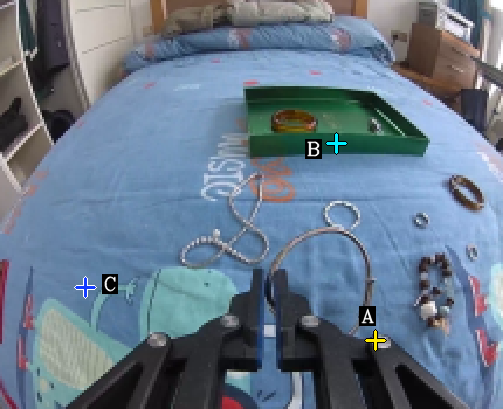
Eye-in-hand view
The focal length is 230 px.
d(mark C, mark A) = 27.0 cm.
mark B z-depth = 29.6 cm.
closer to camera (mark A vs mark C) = Mark A.
